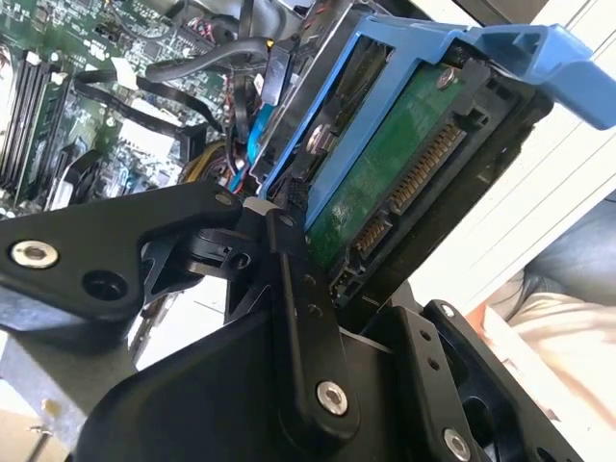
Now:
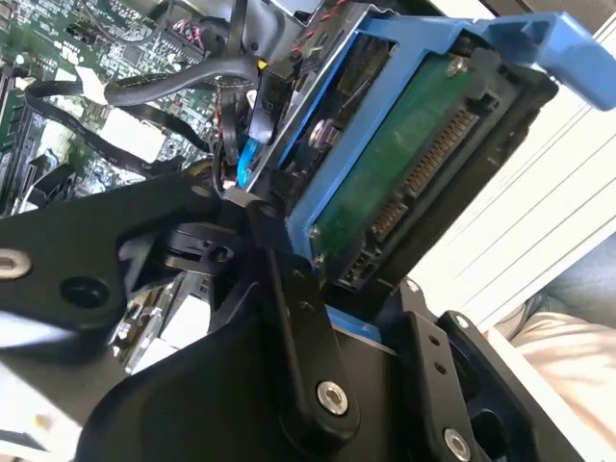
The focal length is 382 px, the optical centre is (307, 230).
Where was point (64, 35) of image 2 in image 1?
[93, 34]
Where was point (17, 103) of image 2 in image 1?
[52, 95]
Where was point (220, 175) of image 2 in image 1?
[232, 153]
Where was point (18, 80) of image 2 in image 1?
[54, 75]
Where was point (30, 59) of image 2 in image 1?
[63, 56]
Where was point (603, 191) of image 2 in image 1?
[583, 166]
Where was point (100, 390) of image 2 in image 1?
on the gripper
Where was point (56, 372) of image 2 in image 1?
on the gripper
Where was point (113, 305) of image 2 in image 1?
on the gripper
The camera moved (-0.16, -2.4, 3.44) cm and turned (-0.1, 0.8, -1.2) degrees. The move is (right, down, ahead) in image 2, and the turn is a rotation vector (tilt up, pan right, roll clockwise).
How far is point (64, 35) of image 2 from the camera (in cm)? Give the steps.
Same point in image 1: (93, 34)
Lens distortion: small
Without the rotation = (93, 34) rotated by (0.1, -0.8, 1.2) degrees = (90, 27)
Disparity in x = 90 - 64 = 26 px
Pixels from centre = 90 - 307 = -217 px
Depth = (focal length * move right - pixels from centre * move ahead) / disparity = (382 * (-0.16) - (-217) * 3.44) / 26 = (-61.12 - (-746.48)) / 26 = 685.36 / 26 = 26.4 cm
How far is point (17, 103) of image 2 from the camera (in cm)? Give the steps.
Same point in image 1: (52, 95)
Lens distortion: small
Without the rotation = (52, 95) rotated by (0.1, -0.8, 1.2) degrees = (47, 88)
Disparity in x = 47 - 17 = 30 px
Pixels from centre = 47 - 307 = -260 px
Depth = (focal length * move right - pixels from centre * move ahead) / disparity = (382 * (-0.16) - (-260) * 3.44) / 30 = (-61.12 - (-894.4)) / 30 = 833.28 / 30 = 27.8 cm
